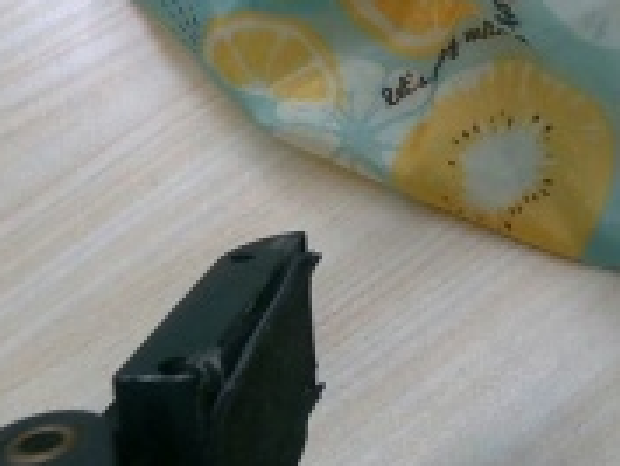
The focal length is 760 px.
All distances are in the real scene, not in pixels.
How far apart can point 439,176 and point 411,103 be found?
0.058 ft

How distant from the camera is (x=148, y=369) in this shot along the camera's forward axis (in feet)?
0.24

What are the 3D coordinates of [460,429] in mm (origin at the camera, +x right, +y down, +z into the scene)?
(31, 40, 152)

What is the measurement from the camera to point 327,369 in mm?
165

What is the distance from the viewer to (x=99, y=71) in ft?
0.73

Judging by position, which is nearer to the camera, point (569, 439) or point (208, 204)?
point (569, 439)

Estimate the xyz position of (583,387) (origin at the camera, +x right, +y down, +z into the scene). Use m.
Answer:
(0.055, 0.032, 0.148)

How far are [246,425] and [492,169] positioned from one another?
100mm

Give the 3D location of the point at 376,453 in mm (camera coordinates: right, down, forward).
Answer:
(14, 45, 155)

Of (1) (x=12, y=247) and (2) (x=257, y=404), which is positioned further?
(1) (x=12, y=247)

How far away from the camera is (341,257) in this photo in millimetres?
176

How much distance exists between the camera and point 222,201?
190mm

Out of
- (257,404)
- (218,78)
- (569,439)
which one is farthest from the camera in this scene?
(218,78)

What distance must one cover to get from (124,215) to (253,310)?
4.62 inches

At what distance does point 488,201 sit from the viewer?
163 millimetres

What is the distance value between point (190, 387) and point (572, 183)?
11.1 centimetres

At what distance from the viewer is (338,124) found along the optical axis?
6.80 inches

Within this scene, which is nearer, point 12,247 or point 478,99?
point 478,99

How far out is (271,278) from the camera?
3.62 inches

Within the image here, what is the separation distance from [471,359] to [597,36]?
0.235 ft

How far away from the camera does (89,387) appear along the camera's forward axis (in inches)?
6.97

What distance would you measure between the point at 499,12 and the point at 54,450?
0.10 metres

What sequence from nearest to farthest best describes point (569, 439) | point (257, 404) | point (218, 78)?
point (257, 404) → point (569, 439) → point (218, 78)
